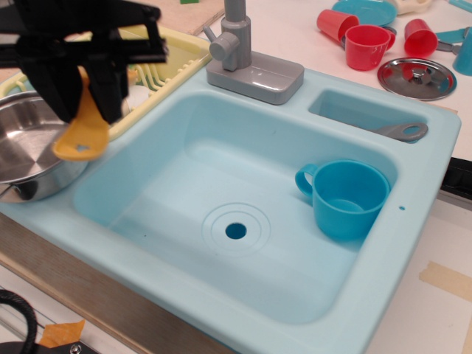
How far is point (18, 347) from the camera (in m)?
0.267
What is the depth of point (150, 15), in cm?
22.3
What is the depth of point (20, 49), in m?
0.236
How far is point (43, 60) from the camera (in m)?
0.235
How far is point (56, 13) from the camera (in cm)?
21.4
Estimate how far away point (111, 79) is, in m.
0.240
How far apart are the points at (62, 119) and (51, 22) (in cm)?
6.6
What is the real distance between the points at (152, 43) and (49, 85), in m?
0.062
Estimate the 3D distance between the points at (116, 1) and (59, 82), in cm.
5.6
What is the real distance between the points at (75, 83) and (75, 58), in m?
0.034
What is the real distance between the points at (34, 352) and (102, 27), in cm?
19.0
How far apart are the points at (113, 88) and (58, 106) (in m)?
0.038
